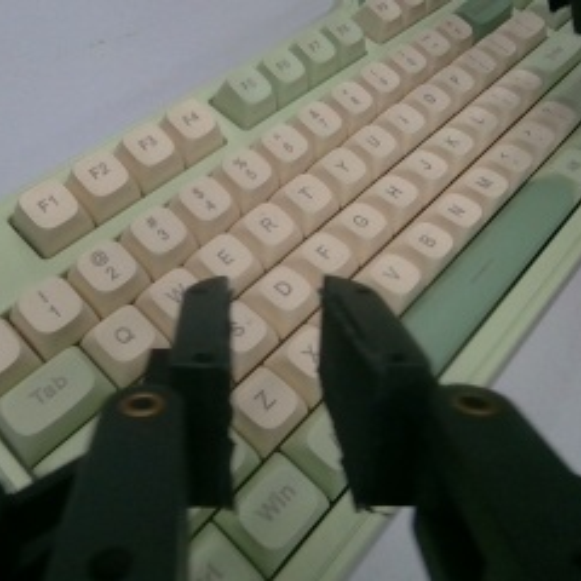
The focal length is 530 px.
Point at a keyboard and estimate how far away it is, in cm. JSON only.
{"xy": [415, 158], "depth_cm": 18.5}
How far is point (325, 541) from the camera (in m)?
0.121
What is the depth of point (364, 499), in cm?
7.6
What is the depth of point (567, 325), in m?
0.185
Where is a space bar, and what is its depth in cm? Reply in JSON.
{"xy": [461, 296], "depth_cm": 15.5}
